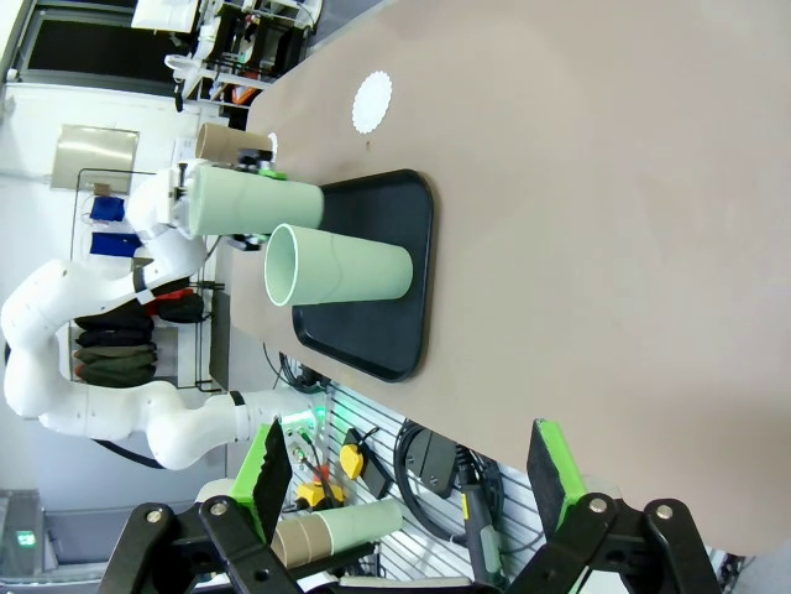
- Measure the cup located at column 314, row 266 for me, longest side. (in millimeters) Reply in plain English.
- The real-world length of the cup located at column 314, row 266 comes to approximately 173 millimeters.
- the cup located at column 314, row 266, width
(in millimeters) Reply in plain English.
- The cup located at column 314, row 266 measures 71 millimeters across.
